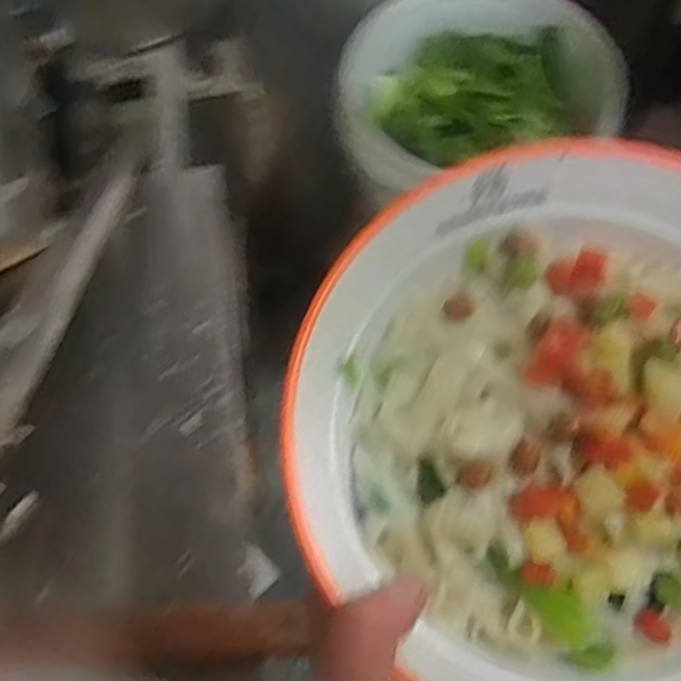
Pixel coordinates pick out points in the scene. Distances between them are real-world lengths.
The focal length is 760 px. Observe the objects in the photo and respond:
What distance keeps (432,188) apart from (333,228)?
911 mm

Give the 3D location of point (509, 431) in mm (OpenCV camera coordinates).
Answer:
(65, 36, 294)

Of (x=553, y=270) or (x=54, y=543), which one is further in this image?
(x=54, y=543)

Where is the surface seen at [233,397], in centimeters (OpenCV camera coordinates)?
(-8.8, 4.9, 62.9)

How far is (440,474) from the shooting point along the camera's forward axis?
300 millimetres

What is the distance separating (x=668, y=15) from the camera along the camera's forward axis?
1.003 metres

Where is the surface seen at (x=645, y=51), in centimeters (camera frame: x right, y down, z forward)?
(38.4, -35.7, 104.9)

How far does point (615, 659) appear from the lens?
285 millimetres

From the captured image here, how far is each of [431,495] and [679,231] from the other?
145 millimetres

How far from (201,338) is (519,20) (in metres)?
0.605

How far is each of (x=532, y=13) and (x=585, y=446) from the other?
82.3 cm

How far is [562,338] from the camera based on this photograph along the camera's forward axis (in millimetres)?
298

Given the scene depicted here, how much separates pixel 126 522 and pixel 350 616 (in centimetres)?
38.5

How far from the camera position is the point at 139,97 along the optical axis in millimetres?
791

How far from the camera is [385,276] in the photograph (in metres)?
0.312

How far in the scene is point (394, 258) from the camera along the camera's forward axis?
313mm

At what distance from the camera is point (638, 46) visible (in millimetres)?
1059

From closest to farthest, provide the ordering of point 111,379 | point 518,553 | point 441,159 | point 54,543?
1. point 518,553
2. point 54,543
3. point 111,379
4. point 441,159

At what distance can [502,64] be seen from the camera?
1.015 meters

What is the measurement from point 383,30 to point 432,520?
0.847 metres

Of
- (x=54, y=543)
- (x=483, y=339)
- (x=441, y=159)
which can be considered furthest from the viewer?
(x=441, y=159)

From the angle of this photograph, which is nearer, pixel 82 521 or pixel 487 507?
pixel 487 507
